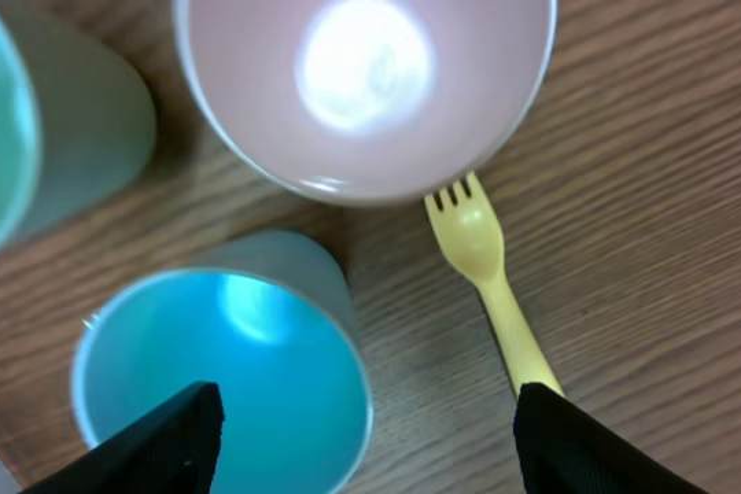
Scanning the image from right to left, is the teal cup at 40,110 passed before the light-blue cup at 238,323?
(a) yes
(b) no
(b)
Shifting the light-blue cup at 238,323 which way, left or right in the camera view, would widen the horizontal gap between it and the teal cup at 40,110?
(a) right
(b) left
(a)
